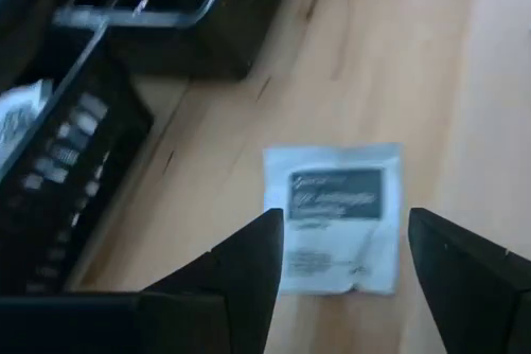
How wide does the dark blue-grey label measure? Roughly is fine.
2 cm
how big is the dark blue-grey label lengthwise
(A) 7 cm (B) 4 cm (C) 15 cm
B
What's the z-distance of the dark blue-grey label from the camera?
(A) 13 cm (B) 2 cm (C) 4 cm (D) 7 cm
A
